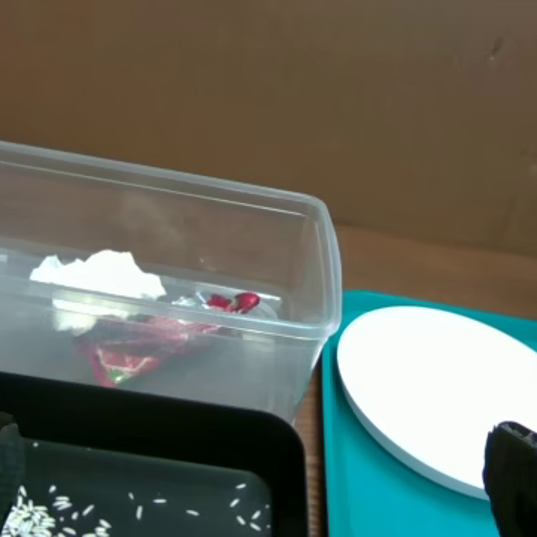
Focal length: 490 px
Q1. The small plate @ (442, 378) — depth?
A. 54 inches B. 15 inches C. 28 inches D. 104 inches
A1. B

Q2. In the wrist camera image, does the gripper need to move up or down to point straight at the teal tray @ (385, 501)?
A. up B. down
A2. B

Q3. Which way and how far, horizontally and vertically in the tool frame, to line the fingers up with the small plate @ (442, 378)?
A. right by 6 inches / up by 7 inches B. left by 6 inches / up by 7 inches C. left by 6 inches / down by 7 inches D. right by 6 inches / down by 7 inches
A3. D

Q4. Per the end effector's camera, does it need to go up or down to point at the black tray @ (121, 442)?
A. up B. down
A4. B

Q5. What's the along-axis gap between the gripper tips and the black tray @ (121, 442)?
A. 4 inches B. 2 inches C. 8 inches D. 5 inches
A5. D

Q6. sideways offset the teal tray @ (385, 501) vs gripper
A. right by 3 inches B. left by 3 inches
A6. A

